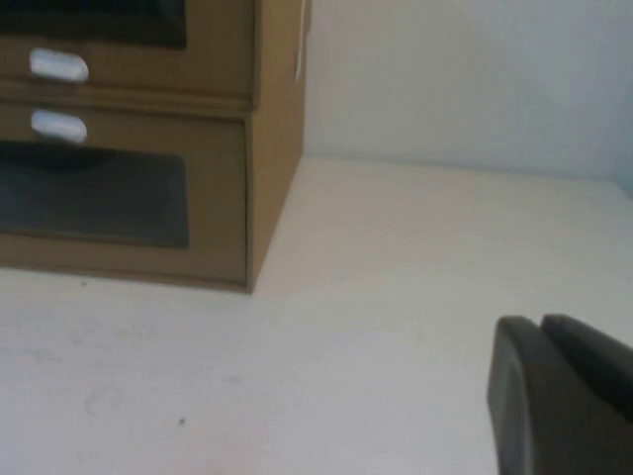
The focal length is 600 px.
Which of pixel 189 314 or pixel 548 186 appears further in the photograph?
pixel 548 186

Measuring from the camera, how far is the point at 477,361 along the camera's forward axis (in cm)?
41.4

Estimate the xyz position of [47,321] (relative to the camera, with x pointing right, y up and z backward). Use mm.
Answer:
(-190, -56, -440)

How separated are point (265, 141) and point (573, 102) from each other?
1.355 feet

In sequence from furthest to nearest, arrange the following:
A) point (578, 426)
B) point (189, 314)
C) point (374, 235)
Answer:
point (374, 235), point (189, 314), point (578, 426)

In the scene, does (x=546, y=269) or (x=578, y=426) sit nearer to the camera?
(x=578, y=426)

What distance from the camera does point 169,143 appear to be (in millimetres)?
436

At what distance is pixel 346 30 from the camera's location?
0.682m

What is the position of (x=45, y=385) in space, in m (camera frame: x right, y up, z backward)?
(-0.165, -0.089, -0.379)

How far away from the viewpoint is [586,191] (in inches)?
27.87

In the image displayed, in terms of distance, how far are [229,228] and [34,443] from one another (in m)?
0.200

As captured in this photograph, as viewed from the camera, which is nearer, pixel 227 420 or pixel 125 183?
pixel 227 420

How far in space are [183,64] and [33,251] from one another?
20.6 centimetres

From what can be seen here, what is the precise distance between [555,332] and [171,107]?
1.187 feet

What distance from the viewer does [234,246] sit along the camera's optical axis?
47.0 centimetres

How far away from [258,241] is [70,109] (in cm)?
17.0

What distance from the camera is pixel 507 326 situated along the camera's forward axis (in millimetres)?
110

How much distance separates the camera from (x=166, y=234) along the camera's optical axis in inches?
18.55

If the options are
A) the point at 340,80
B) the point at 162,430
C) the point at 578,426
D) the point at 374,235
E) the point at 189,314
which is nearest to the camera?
the point at 578,426

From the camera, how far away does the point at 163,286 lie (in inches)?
19.20

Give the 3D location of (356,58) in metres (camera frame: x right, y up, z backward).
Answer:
(0.056, 0.216, -0.697)

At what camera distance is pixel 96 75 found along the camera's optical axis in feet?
1.363

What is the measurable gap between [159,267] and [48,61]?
171 millimetres
